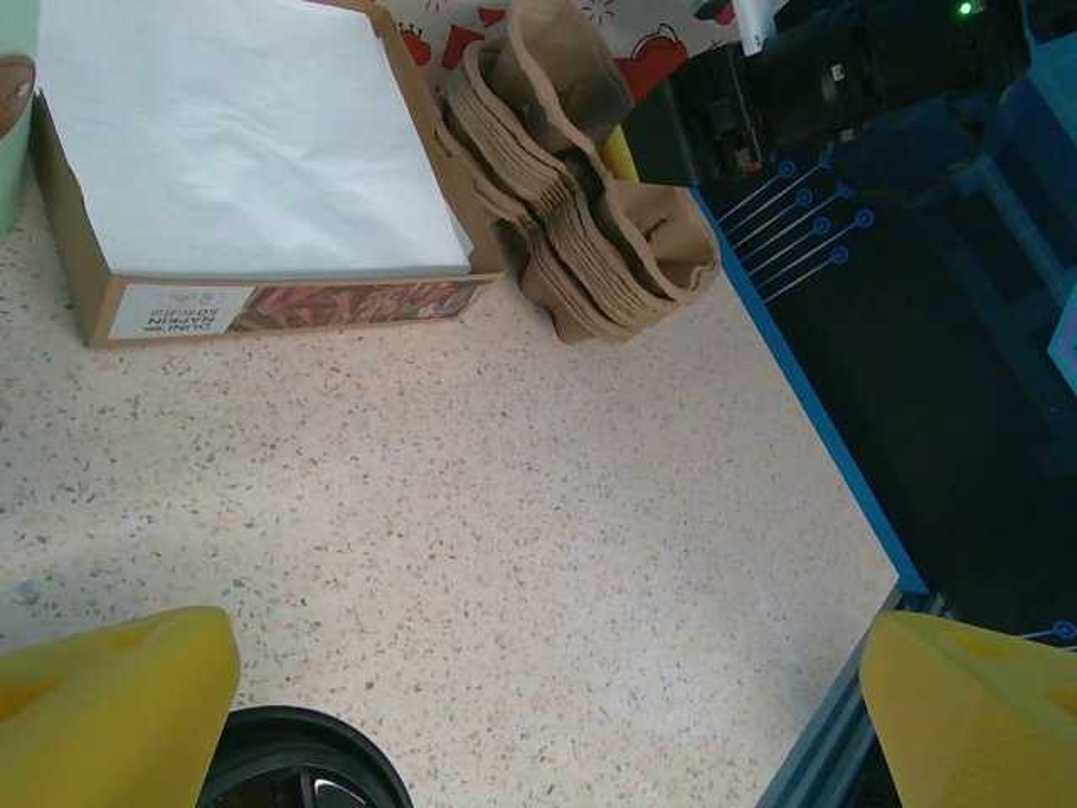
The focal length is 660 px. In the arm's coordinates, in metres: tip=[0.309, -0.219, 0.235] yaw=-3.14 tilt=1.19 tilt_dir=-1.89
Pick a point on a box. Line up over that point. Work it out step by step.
Box: pixel (238, 143)
Going straight down, the gripper lands at: (288, 728)
Offset right in the image ≈ -0.066 m
Offset up in the image ≈ 0.284 m
Image right, in the arm's axes = (cos(yaw), sin(yaw)) = (cos(-3.14), sin(-3.14)) = (-1.000, -0.002)
Image up, in the arm's axes = (-sin(yaw), cos(yaw)) = (0.002, -1.000)
Move = offset right × image right + offset up × image up = -0.066 × (-1.000, -0.002) + 0.284 × (0.002, -1.000) = (0.067, -0.284) m
Goal = tip + move = (0.309, -0.219) + (0.067, -0.284) = (0.376, -0.503) m
Distance to move = √(0.067² + (-0.284)²) = 0.292 m
Lined up before moving (within 0.02 m)? 0.292 ≥ 0.02, so no
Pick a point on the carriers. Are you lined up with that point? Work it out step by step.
Carriers: pixel (583, 219)
Going straight down, the gripper lands at: (288, 728)
Offset right in the image ≈ 0.122 m
Offset up in the image ≈ 0.303 m
Image right, in the arm's axes = (cos(yaw), sin(yaw)) = (cos(-3.14), sin(-3.14)) = (-1.000, -0.002)
Image up, in the arm's axes = (-sin(yaw), cos(yaw)) = (0.002, -1.000)
Move = offset right × image right + offset up × image up = 0.122 × (-1.000, -0.002) + 0.303 × (0.002, -1.000) = (-0.121, -0.303) m
Goal = tip + move = (0.309, -0.219) + (-0.121, -0.303) = (0.188, -0.522) m
Distance to move = √((-0.121)² + (-0.303)²) = 0.326 m
Lined up (within 0.02 m)? 0.326 ≥ 0.02, so no
